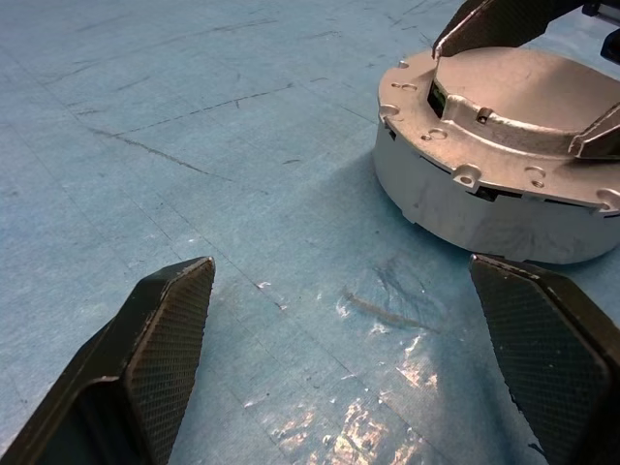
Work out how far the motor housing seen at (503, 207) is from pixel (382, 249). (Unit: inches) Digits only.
1.6
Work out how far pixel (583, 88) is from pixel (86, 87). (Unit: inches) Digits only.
8.6
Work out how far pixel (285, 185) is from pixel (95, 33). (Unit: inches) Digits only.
7.6
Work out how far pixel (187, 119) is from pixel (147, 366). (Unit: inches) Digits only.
5.6
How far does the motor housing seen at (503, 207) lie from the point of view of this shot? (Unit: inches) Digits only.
4.1
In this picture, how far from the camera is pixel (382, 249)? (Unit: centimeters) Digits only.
13.1
